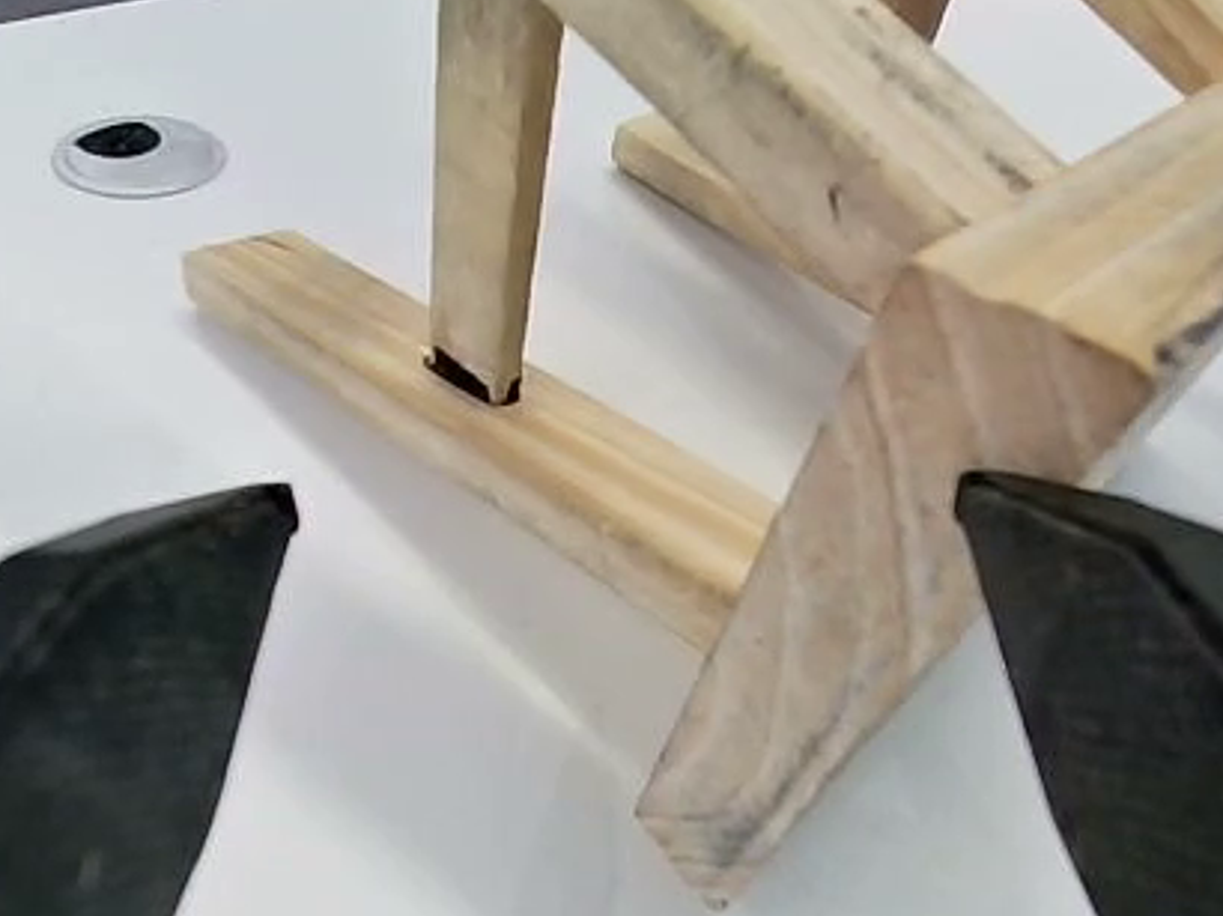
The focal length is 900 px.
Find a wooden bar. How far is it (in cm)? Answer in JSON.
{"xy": [502, 37], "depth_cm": 18.8}
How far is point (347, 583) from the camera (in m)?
0.232
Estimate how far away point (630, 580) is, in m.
0.233
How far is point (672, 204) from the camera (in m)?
0.377
